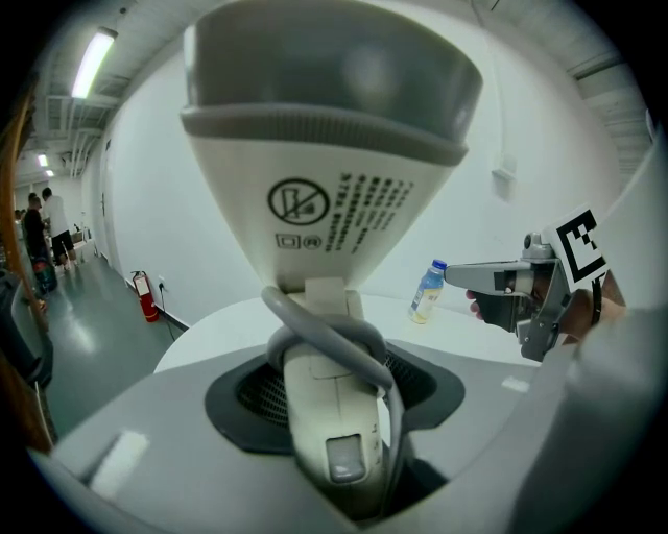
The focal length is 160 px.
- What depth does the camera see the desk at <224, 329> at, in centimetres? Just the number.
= 30.9
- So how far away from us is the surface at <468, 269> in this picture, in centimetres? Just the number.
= 15.1
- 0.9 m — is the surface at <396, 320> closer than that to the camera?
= Yes
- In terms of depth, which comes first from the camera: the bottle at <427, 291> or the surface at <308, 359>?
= surface at <308, 359>
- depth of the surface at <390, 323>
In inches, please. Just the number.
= 17.0
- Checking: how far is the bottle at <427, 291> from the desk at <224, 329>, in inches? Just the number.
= 21.1
